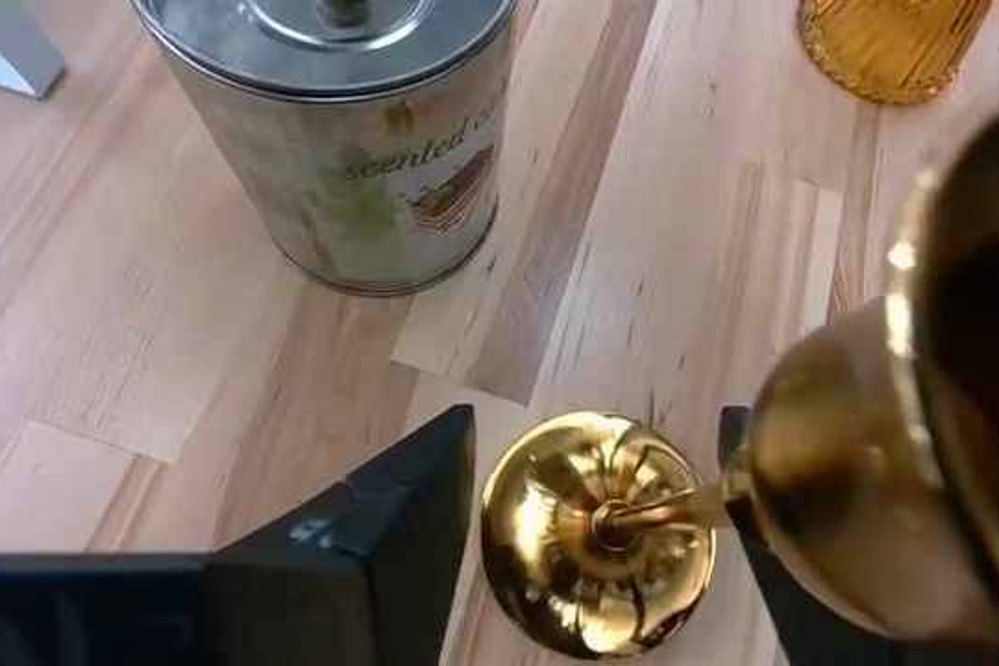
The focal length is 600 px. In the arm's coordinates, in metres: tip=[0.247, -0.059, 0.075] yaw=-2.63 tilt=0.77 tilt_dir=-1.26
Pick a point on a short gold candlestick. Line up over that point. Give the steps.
Short gold candlestick: at (598, 533)
Going straight down, the gripper lands at: (535, 498)
Gap right in the image ~ 0.017 m
Gap up in the image ~ -0.010 m
Image right, in the arm's axes = (cos(yaw), sin(yaw)) = (cos(-2.63), sin(-2.63)) = (-0.872, -0.490)
Image up, in the arm's axes = (-sin(yaw), cos(yaw)) = (0.490, -0.872)
Move = gap right * image right + gap up * image up = 0.017 * (-0.872, -0.490) + (-0.010) * (0.490, -0.872) = (-0.020, 0.000) m
New position = tip + move = (0.247, -0.059) + (-0.020, 0.000) = (0.227, -0.059) m
Length of the move = sqrt((-0.020)**2 + 0.000**2) = 0.02000 m
Lined up already (within 0.02 m)? 0.02000 >= 0.02, so no
